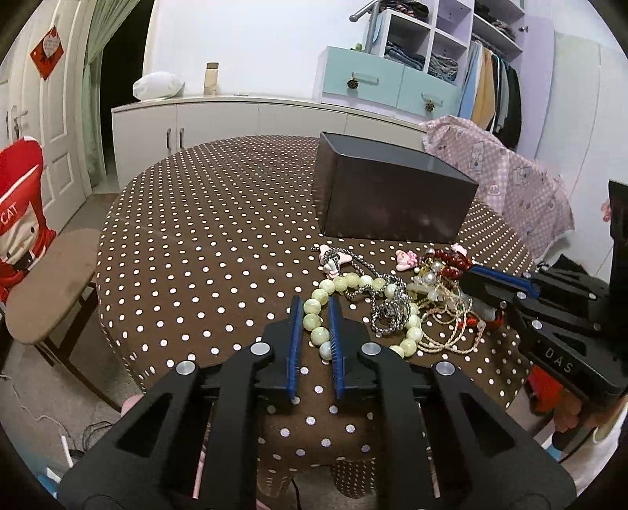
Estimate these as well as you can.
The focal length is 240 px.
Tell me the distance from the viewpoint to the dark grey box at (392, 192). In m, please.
Around 0.177 m.

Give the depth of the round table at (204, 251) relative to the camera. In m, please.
Roughly 0.154 m from the viewpoint.

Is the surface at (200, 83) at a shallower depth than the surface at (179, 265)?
no

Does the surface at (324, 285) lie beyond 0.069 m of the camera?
yes

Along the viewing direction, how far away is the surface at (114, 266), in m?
Around 0.123 m.

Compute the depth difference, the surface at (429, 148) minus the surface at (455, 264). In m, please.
That's about 0.829 m.

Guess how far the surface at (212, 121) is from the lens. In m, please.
The surface at (212, 121) sits about 0.877 m away.

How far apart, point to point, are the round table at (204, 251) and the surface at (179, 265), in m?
I get 0.021 m.

